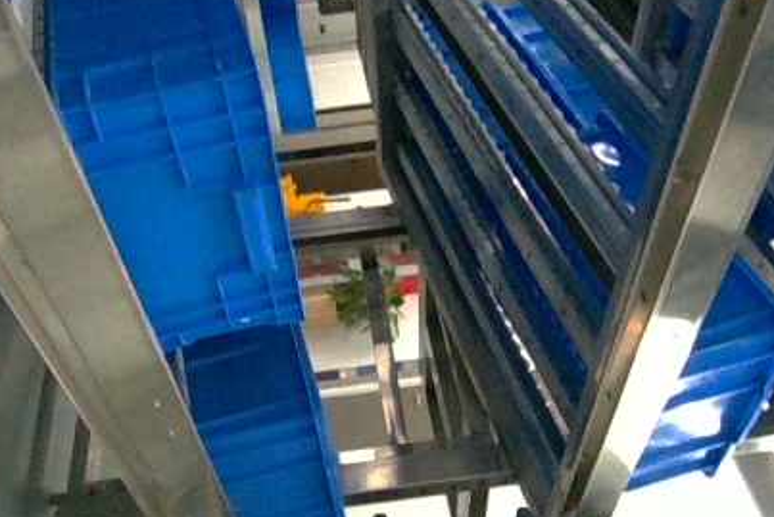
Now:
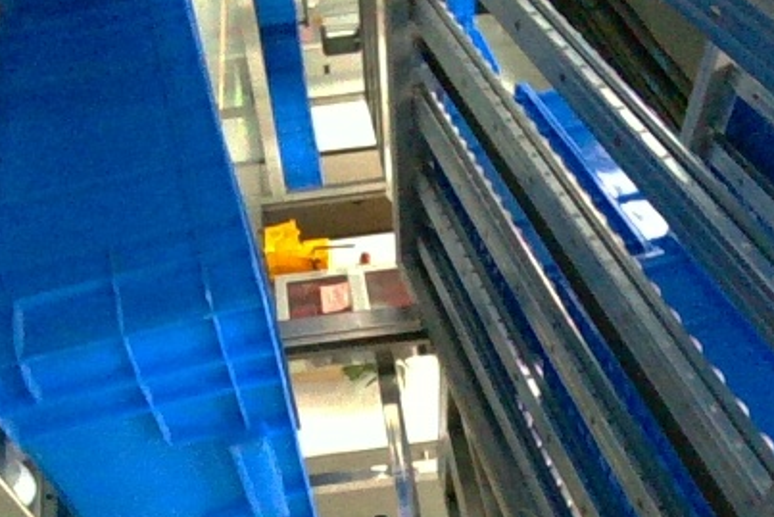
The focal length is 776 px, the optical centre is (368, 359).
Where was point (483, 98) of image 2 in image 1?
[448, 1]
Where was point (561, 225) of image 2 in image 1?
[513, 104]
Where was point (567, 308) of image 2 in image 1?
[516, 177]
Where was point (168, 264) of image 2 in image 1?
[189, 48]
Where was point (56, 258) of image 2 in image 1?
[110, 44]
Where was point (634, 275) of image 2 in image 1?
[564, 133]
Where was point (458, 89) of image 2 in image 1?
out of view
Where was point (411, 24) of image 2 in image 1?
out of view
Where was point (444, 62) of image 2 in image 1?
out of view
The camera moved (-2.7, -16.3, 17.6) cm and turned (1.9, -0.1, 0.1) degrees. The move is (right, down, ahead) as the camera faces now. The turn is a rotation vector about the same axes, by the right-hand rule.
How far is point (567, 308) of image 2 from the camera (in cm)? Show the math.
Match in image 1: (516, 177)
Lens distortion: small
Without the rotation = (516, 177) rotated by (-1.9, 0.1, -0.1) degrees = (516, 204)
Shift in y = 204 - 308 = -104 px
Pixels from centre = 204 - 359 = -155 px
Depth = (focal length * move down - pixels from centre * move ahead) / shift = (776 * (-16.3) - (-155) * 17.6) / (-104) = (-12648.8 - (-2728)) / (-104) = -9920.8 / (-104) = 95.4 cm
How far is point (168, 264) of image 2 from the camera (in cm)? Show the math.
Match in image 1: (189, 48)
Lens distortion: small
Without the rotation = (189, 48) rotated by (-1.9, 0.1, -0.1) degrees = (192, 78)
Shift in y = 78 - 264 = -186 px
Pixels from centre = 78 - 359 = -281 px
Depth = (focal length * move down - pixels from centre * move ahead) / shift = (776 * (-16.3) - (-281) * 17.6) / (-186) = (-12648.8 - (-4945.6)) / (-186) = -7703.2 / (-186) = 41.4 cm
